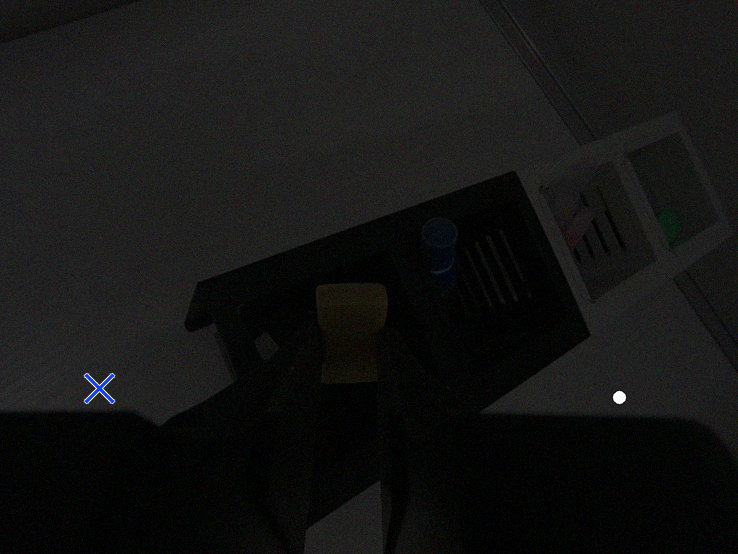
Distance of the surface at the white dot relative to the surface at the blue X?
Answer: 43.9 cm
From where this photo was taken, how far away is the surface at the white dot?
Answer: 43.1 cm
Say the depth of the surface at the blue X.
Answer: 26.3 cm
